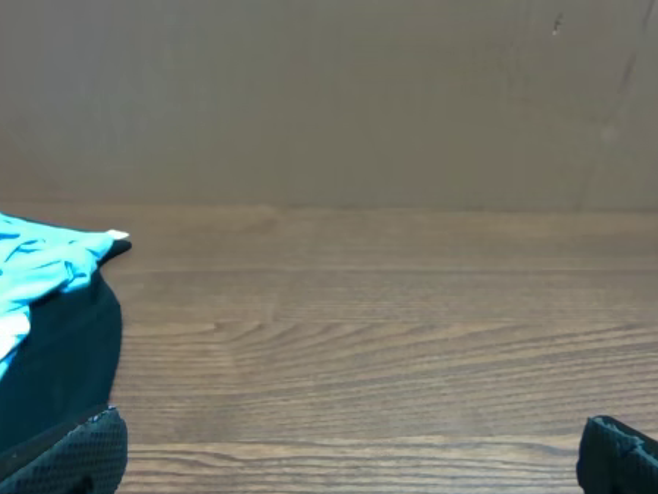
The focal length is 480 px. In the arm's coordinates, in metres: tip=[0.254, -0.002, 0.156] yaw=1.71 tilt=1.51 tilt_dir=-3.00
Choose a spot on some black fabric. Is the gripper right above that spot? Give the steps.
Black fabric: pixel (56, 381)
Where the gripper would land: below the picture
Gap right in the picture: about -0.199 m
Gap up in the picture: about 0.175 m
Picture right, in the arm's axes = (cos(yaw), sin(yaw)) = (cos(1.71), sin(1.71)) = (-0.139, 0.990)
Picture up, in the arm's axes = (-sin(yaw), cos(yaw)) = (-0.990, -0.139)
Move = gap right * picture right + gap up * picture up = -0.199 * (-0.139, 0.990) + 0.175 * (-0.990, -0.139) = (-0.146, -0.221) m
New position = tip + move = (0.254, -0.002) + (-0.146, -0.221) = (0.108, -0.223) m
Distance to move = sqrt((-0.146)^2 + (-0.221)^2) = 0.265 m
Lined up (within 0.02 m)? 0.265 >= 0.02, so no
